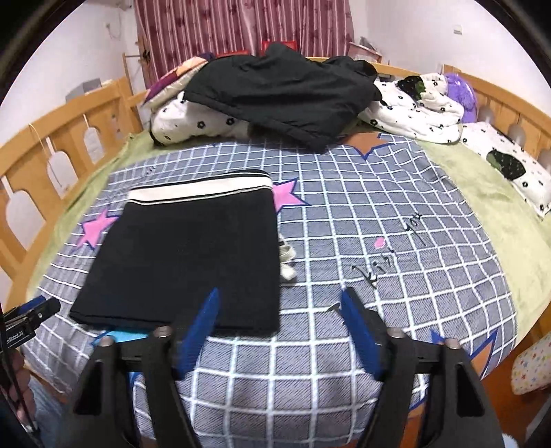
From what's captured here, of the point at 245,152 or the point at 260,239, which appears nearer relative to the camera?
the point at 260,239

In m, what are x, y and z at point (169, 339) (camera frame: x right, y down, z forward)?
(-0.041, 0.040, 0.066)

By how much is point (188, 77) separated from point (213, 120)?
253 mm

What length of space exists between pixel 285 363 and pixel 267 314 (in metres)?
0.057

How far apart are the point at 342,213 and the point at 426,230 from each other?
6.07 inches

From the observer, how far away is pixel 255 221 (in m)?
0.273

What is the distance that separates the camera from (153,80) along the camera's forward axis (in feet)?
5.234

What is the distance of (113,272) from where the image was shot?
241mm

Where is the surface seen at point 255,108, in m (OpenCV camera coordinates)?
(-0.063, -0.327, 0.479)

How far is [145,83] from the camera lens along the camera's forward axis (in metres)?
1.594

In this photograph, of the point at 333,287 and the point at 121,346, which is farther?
the point at 333,287

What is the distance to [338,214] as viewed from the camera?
345 mm

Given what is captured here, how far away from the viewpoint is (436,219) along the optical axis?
31.3 centimetres

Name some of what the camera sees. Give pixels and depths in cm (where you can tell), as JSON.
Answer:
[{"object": "pants", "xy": [193, 258], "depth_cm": 24.8}, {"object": "striped curtain", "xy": [240, 27]}, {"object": "white drawstring", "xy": [287, 257], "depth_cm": 26.3}]

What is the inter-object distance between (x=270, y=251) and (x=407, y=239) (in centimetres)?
21.8

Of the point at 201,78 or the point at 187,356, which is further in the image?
the point at 201,78

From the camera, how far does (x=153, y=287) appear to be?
223 millimetres

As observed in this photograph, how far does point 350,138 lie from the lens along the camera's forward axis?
0.537 m
